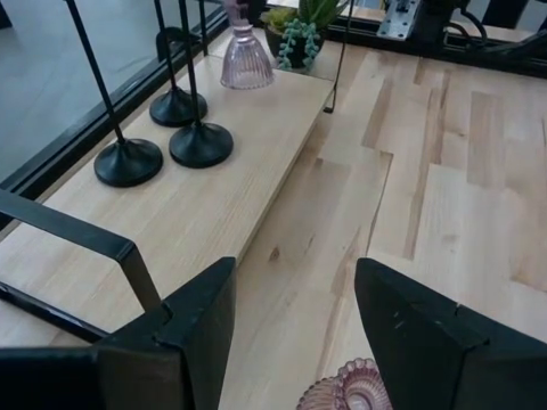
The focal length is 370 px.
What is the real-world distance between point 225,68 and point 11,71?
7.850ft

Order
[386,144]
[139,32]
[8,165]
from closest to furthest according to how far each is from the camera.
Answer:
[386,144] < [8,165] < [139,32]

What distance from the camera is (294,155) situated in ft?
1.372

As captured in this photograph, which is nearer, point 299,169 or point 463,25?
point 299,169

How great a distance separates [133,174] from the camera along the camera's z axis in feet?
1.210

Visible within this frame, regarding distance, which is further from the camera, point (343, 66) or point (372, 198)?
point (343, 66)

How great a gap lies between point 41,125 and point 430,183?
1.973 metres

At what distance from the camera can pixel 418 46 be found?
2.189 ft

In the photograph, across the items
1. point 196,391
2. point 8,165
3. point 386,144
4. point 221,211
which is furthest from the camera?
point 8,165

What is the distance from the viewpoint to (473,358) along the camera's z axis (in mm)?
57

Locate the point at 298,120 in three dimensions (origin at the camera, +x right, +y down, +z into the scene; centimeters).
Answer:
(3.0, -10.6, 46.5)

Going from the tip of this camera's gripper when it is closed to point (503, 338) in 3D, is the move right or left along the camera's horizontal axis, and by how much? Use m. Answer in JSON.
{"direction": "right", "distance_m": 0.031}

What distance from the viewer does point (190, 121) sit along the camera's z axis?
0.434 meters

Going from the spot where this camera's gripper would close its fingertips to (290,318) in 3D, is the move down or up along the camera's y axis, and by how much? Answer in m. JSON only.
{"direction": "down", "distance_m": 0.083}

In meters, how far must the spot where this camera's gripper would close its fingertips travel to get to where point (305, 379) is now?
0.228

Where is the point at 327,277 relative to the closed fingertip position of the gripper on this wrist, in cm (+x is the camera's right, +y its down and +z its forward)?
(4.7, 5.1, 26.0)

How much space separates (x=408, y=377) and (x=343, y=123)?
512 millimetres

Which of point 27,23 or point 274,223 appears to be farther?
point 27,23

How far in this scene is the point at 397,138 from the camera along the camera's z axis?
0.537 meters

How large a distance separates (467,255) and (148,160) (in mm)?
353

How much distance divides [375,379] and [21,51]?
2.967 metres

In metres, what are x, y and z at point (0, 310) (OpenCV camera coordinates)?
(-0.246, 0.095, 0.321)

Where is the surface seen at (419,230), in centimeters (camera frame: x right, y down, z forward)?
(16.4, 2.9, 41.9)

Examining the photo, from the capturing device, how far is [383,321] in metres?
0.088

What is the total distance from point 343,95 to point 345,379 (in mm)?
490

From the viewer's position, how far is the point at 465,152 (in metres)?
0.524

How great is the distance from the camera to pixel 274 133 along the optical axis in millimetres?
445
